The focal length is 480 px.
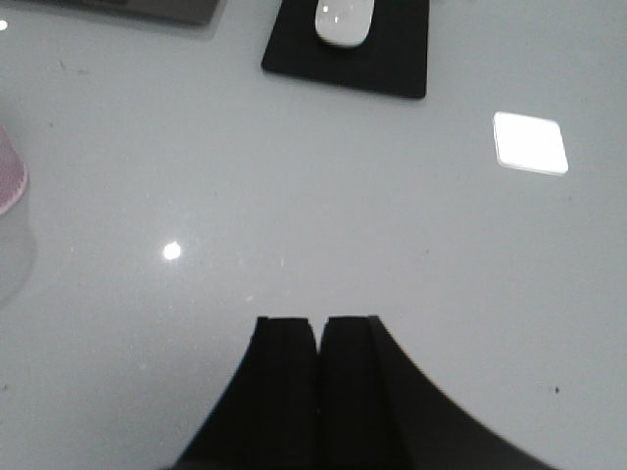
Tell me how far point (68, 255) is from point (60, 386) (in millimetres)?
92

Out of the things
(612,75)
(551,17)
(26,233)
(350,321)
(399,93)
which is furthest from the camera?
(551,17)

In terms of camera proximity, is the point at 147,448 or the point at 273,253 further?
the point at 273,253

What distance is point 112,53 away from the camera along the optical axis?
0.469m

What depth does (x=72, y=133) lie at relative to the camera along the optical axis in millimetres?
405

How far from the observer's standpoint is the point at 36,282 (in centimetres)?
32.5

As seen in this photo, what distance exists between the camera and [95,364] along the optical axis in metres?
0.298

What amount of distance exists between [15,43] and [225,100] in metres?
0.211

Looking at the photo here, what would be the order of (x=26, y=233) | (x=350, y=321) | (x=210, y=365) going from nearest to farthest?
(x=350, y=321) < (x=210, y=365) < (x=26, y=233)

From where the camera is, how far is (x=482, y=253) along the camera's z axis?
376 millimetres

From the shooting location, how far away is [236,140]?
42.0 centimetres

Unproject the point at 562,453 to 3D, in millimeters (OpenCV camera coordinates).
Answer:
(153, 140, 295)

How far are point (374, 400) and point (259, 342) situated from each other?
0.028 meters

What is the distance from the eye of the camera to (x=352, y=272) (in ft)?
1.163

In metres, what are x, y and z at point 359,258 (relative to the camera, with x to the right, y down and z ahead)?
(0.037, 0.026, 0.362)

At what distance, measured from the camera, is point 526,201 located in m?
0.413

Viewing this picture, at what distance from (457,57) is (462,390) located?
36.1cm

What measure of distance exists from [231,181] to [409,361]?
316 millimetres

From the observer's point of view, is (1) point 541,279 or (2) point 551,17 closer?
(1) point 541,279

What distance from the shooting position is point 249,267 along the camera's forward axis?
0.348 metres

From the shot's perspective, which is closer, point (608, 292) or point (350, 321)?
point (350, 321)

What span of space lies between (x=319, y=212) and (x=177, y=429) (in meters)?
0.184

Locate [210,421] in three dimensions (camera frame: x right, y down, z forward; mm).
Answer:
(-16, 31, 76)
